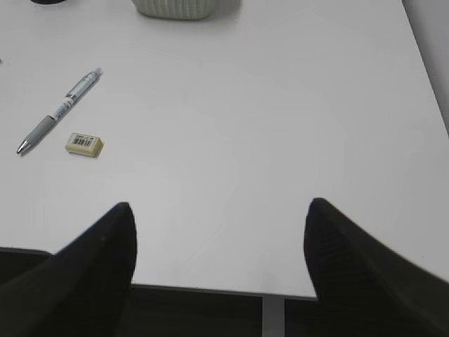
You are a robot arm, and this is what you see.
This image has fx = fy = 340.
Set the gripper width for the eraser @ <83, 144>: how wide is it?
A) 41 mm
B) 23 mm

B)

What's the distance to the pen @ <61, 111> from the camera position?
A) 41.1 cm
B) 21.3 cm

A)

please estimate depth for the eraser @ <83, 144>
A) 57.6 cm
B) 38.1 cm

B)

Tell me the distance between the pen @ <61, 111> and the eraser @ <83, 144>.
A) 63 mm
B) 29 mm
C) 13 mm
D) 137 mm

A)

